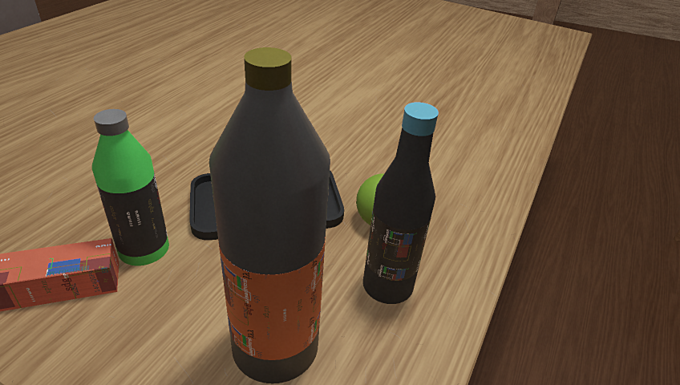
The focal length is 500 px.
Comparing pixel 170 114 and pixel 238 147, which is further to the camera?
pixel 170 114

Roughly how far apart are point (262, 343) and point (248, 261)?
0.103 metres

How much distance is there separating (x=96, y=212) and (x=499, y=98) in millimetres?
741

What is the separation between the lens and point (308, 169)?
33.9 cm

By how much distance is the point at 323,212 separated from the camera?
37.6cm

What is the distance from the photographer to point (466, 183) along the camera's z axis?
0.747 m

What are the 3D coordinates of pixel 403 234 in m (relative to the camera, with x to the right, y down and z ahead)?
(0.063, 0.042, 0.491)

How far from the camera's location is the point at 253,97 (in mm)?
318

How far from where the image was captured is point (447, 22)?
1.290 metres

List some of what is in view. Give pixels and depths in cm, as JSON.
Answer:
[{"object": "bottle", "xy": [128, 191], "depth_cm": 51.2}]

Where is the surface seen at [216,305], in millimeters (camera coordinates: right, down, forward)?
(-136, 123, 542)

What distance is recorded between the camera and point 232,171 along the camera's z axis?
332mm

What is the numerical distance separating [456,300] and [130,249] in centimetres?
37.6

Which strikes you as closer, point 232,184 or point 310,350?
point 232,184

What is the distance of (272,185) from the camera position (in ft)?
1.079

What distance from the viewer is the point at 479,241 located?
2.128ft

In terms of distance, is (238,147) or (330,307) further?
(330,307)

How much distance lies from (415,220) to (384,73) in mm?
609
